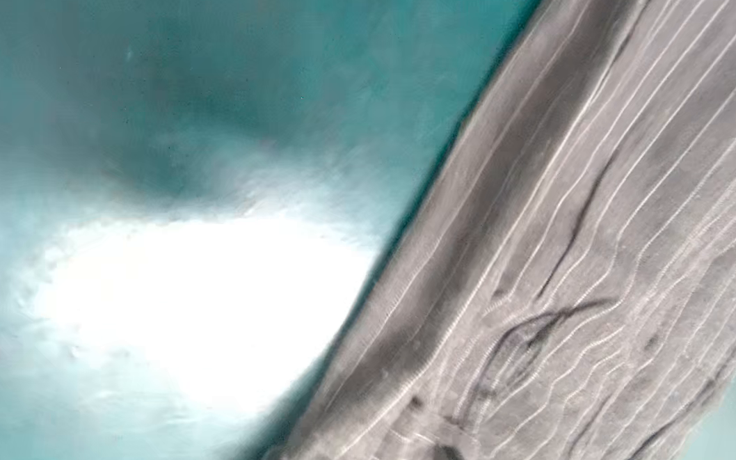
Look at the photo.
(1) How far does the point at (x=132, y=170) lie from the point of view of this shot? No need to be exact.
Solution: 12 cm
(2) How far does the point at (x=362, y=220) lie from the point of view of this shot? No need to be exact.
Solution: 15 cm
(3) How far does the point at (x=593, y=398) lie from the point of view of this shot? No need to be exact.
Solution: 22 cm
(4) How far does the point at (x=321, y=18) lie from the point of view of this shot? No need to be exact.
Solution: 13 cm
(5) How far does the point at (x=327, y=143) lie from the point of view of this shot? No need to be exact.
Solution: 14 cm
